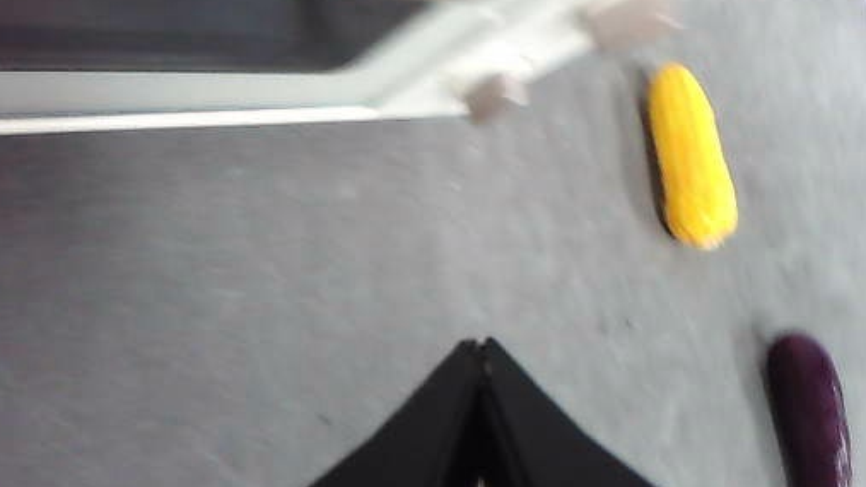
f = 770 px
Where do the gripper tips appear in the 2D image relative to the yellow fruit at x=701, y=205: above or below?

below

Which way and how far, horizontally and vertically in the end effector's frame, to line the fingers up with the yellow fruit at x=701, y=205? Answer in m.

0.143 m to the right, then 0.103 m down

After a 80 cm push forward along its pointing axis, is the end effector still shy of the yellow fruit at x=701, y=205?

no

